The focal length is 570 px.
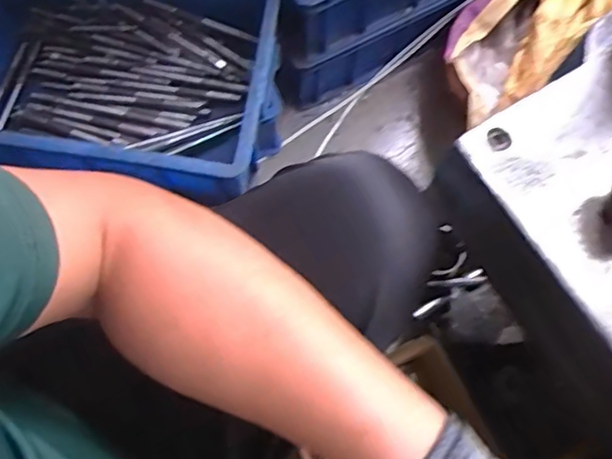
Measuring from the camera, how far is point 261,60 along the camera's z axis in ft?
2.113

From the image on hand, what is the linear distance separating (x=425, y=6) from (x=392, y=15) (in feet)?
0.205

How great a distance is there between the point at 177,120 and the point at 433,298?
0.432 metres

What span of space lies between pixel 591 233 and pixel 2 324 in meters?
0.407

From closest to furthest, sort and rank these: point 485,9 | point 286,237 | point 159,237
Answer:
point 159,237
point 286,237
point 485,9

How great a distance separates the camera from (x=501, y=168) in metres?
0.455

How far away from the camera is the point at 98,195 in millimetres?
342

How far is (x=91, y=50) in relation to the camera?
30.01 inches

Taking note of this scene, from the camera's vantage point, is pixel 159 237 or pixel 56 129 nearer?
pixel 159 237

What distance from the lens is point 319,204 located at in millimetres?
402

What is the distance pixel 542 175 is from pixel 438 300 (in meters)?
0.369

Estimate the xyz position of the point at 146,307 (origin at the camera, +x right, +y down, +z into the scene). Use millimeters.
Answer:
(-93, 45, 331)

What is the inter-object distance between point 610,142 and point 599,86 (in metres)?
0.052

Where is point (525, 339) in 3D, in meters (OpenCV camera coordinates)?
(0.273, 0.135, 0.726)

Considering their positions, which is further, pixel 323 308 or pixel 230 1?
pixel 230 1

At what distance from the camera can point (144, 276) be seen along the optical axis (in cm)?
33.1

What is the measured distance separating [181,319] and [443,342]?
525 millimetres

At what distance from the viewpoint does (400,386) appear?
0.330 metres

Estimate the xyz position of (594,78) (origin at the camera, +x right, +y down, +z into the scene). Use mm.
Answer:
(245, -129, 476)

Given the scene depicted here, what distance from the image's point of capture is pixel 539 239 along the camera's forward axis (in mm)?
438

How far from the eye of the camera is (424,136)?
36.91 inches

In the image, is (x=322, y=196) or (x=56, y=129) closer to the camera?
(x=322, y=196)

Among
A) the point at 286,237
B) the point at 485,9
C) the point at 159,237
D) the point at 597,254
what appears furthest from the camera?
the point at 485,9
